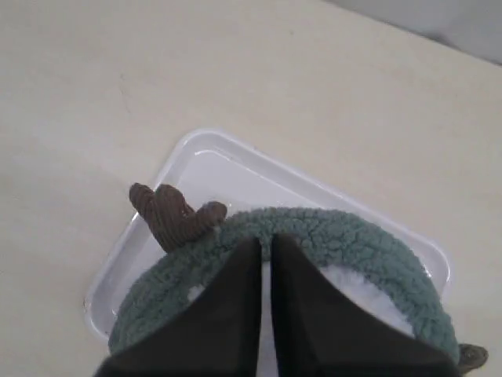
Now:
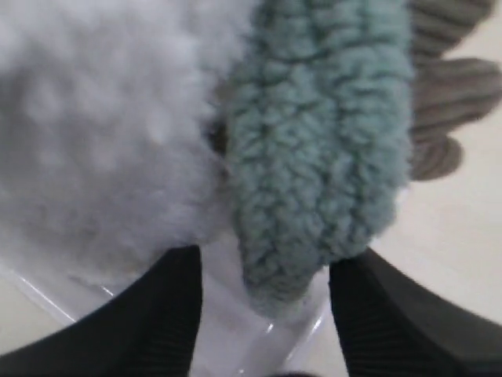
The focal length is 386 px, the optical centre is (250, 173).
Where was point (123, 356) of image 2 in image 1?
on the gripper
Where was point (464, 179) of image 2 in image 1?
[473, 290]
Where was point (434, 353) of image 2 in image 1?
on the gripper
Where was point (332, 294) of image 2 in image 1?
on the gripper
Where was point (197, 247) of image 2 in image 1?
on the gripper
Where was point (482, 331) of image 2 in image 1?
on the gripper
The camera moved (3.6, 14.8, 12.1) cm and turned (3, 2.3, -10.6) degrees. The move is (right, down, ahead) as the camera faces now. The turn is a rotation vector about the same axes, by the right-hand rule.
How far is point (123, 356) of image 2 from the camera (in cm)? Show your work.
Match in image 1: it moves with the camera, so can't triangulate
Depth by eye ≈ 5.6 cm
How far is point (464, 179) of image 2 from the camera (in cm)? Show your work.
Match in image 1: (473, 290)
Lens distortion: small
Corrected for the turn = (473, 290) rotated by (-3, -2.3, 10.6) degrees = (430, 348)
Shift in y = 348 - 179 = 169 px
Pixels from centre = 348 - 173 = 175 px
Depth = (focal length * move down - pixels from centre * move ahead) / shift = (386 * 14.8 - 175 * 12.1) / 169 = (5712.8 - 2117.5) / 169 = 3595.3 / 169 = 21.3 cm
